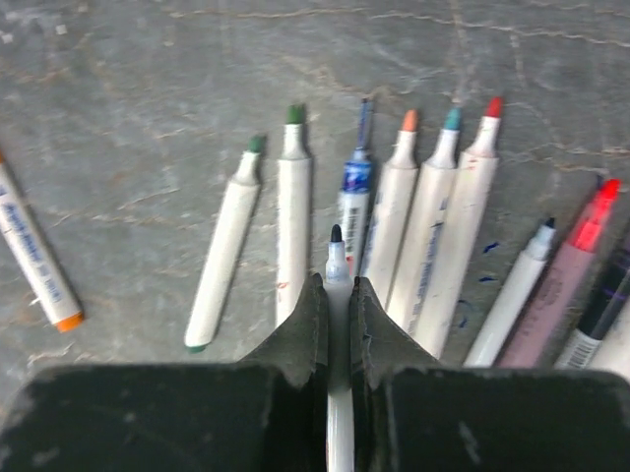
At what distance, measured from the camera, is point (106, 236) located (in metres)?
0.22

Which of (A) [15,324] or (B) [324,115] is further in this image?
(A) [15,324]

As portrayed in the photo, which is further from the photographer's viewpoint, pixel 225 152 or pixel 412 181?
pixel 225 152

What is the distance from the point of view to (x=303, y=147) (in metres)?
0.17

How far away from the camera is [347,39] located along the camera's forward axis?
15.6cm

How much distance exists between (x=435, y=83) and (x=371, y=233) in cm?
6.2

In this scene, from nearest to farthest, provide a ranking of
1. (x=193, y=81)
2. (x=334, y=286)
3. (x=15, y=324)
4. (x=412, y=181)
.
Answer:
(x=334, y=286), (x=412, y=181), (x=193, y=81), (x=15, y=324)

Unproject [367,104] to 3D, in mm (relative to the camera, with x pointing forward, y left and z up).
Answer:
(160, -20, 50)

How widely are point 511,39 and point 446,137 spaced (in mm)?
38

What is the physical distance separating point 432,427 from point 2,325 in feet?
1.02

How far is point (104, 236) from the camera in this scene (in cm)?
22.2

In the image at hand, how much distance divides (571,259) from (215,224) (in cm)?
14.8

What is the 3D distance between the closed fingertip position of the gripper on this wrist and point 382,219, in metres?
0.03

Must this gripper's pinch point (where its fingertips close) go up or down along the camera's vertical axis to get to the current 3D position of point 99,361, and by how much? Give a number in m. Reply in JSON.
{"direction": "down", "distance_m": 0.054}

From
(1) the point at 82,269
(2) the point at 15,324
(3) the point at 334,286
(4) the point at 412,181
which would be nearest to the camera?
(3) the point at 334,286

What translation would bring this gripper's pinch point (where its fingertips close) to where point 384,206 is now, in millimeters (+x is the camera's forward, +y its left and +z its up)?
(14, -17, 28)

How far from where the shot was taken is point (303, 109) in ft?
0.55

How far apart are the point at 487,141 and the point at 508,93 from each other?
0.059 feet

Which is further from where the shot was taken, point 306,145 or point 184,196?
point 184,196

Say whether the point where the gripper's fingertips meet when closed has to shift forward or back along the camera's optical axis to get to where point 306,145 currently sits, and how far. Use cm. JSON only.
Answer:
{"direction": "forward", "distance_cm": 2.4}

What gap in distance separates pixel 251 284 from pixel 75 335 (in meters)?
0.12

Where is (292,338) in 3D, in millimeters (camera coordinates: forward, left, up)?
(91, 4, -22)

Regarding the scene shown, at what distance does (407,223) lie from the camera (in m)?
0.17

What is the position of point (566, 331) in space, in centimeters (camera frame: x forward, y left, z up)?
(16.1, -10.0, -3.8)

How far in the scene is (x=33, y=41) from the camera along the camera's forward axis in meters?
0.20

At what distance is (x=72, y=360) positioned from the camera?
0.849 ft

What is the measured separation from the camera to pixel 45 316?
0.25 meters
